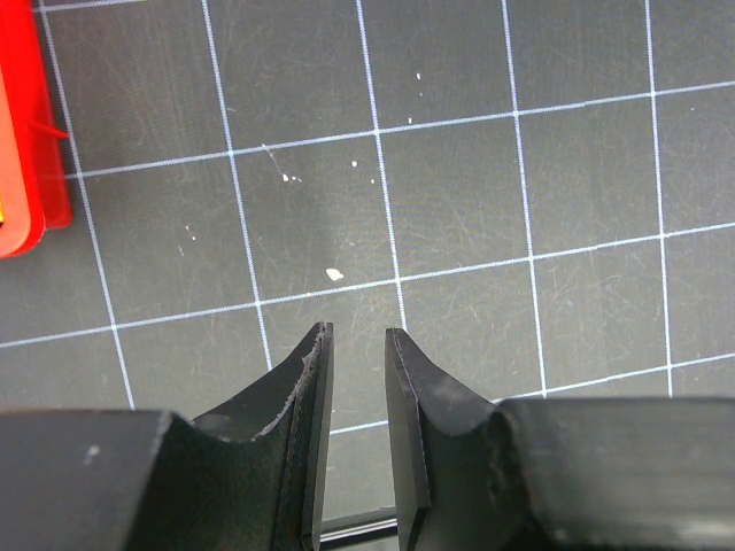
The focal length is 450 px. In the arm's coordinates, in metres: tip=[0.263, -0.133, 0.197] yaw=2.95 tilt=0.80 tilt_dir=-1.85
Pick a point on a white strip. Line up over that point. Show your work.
White strip: at (72, 144)
Spot straight below the gripper: (339, 283)
Offset right in the picture ≈ -0.182 m
Offset up in the picture ≈ 0.097 m
Picture right, in the arm's axes = (cos(yaw), sin(yaw)) = (cos(2.95), sin(2.95)) = (-0.982, 0.190)
Picture up, in the arm's axes = (-sin(yaw), cos(yaw)) = (-0.190, -0.982)
Move = offset right * picture right + offset up * picture up = -0.182 * (-0.982, 0.190) + 0.097 * (-0.190, -0.982) = (0.160, -0.130) m
Goal = tip + move = (0.263, -0.133) + (0.160, -0.130) = (0.423, -0.263) m
Length of the move = sqrt(0.160^2 + (-0.130)^2) = 0.206 m
Lined up before moving (within 0.02 m)? 0.206 >= 0.02, so no
